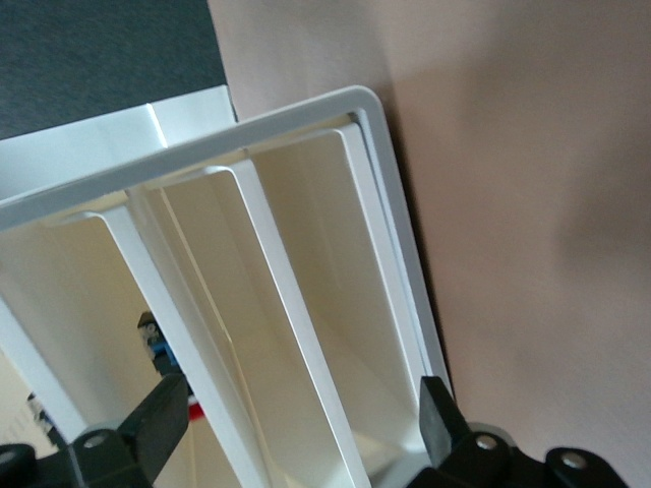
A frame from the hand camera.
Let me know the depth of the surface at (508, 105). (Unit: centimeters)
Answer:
15.7 cm
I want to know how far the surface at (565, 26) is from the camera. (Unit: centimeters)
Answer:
12.6 cm
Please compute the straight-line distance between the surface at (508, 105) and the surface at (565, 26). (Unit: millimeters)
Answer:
34 mm
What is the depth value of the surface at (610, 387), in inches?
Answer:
6.3 in
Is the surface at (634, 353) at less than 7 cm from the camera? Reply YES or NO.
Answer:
NO
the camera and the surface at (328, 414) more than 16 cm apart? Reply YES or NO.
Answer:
YES
